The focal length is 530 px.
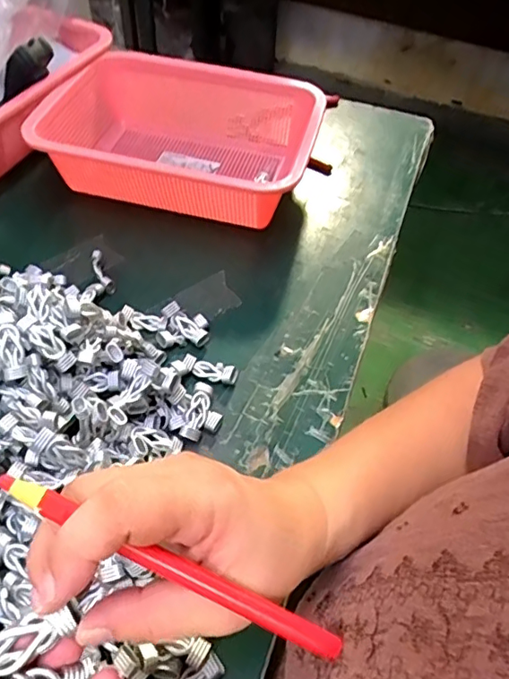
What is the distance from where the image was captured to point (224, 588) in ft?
0.655

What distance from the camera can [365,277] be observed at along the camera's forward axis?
0.497 meters

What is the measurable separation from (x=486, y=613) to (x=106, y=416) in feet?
0.842

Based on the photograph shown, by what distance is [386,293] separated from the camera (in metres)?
1.492

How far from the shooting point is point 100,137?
23.52 inches

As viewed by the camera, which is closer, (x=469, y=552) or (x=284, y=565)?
(x=469, y=552)

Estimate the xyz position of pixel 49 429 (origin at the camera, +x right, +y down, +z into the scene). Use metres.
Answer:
(-0.132, 0.058, 0.342)

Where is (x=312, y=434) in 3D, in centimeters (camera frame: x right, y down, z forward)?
(4.3, 7.1, 39.5)

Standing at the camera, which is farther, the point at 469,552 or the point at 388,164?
the point at 388,164

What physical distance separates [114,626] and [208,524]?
0.176 ft

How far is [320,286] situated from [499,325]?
4.018ft

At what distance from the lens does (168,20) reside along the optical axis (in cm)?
154.5

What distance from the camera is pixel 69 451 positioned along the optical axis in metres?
0.337

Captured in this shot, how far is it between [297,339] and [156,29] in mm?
1454

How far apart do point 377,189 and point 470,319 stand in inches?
42.62

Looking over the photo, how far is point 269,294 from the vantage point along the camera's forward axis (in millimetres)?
485

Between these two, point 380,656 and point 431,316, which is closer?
point 380,656

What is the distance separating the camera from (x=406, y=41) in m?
1.868

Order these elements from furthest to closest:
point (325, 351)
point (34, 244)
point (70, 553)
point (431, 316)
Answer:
1. point (431, 316)
2. point (34, 244)
3. point (325, 351)
4. point (70, 553)

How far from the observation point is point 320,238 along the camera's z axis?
526 millimetres

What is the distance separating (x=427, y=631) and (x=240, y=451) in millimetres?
213

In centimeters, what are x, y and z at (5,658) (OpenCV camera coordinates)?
(-9.3, 12.0, 19.9)

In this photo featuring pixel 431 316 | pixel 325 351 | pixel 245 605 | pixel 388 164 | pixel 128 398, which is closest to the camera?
pixel 245 605
